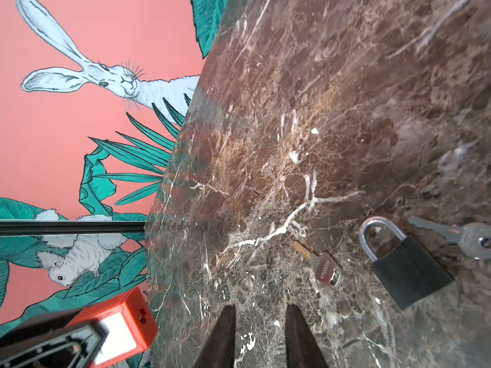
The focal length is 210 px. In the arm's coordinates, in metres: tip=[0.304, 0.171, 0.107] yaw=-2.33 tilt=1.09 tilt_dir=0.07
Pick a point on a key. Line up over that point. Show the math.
Key: pixel (319, 265)
Spot straight below the gripper: (365, 285)
Gap right in the picture ≈ -0.035 m
Gap up in the picture ≈ 0.009 m
Picture right, in the arm's axes = (cos(yaw), sin(yaw)) = (cos(-2.33), sin(-2.33)) = (-0.688, -0.725)
Picture up, in the arm's axes = (-sin(yaw), cos(yaw)) = (0.725, -0.688)
Move = gap right · picture right + gap up · picture up = -0.035 · (-0.688, -0.725) + 0.009 · (0.725, -0.688) = (0.031, 0.019) m
New position = tip + move = (0.304, 0.171) + (0.031, 0.019) = (0.335, 0.190) m
Distance to move = √(0.031² + 0.019²) = 0.036 m
Lined up before the move (within 0.02 m)? 0.036 ≥ 0.02, so no
